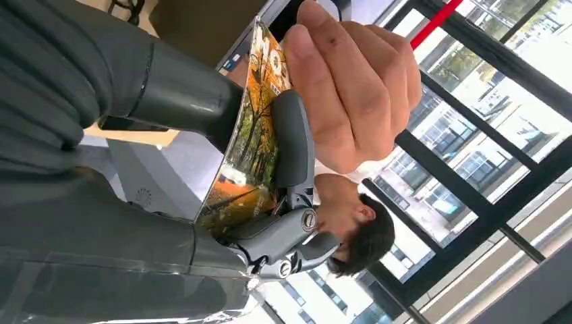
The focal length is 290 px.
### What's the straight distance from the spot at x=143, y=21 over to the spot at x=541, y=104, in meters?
3.571 m

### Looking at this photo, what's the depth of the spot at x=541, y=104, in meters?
2.775 m

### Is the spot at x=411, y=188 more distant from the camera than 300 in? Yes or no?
no

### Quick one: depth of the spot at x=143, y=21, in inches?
16.6 in

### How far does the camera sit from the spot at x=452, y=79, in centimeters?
308.3 cm

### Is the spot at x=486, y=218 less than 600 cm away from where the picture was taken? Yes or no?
yes

